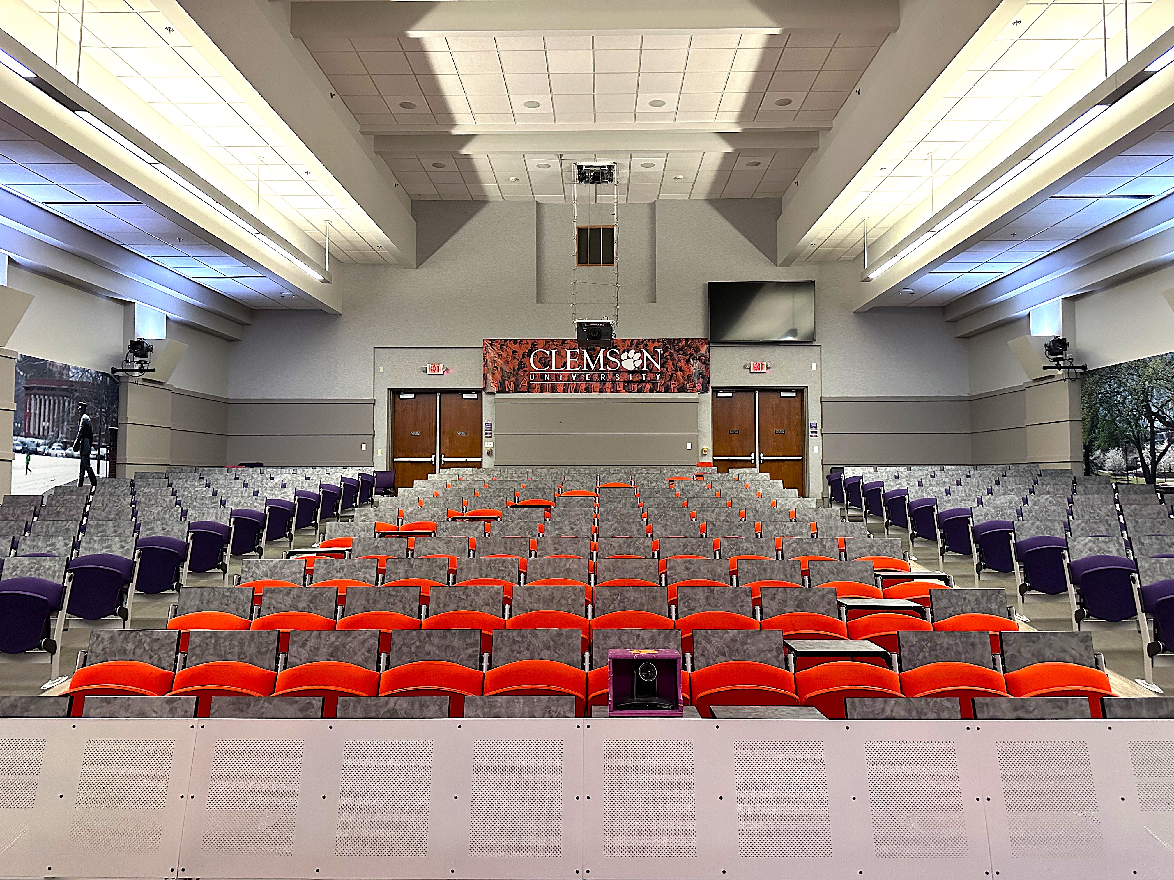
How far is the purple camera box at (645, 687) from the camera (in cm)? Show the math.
Edges: (608, 682), (681, 682)
True size ≈ 28.6 cm
Apparent size = 681 − 608 = 73 px
Focal length ≈ 840 px
Depth = focal length × true size / apparent size = 840 × 28.6 / 73 = 329.1 cm
